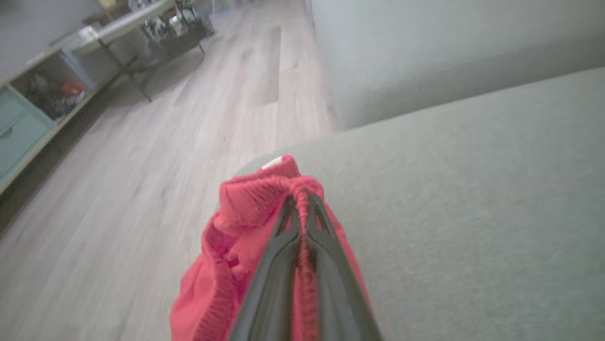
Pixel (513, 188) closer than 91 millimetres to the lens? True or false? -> false
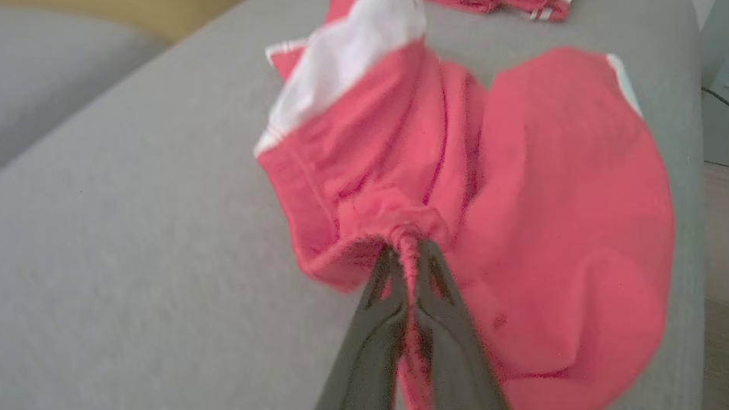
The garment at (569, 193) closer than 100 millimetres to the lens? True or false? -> false
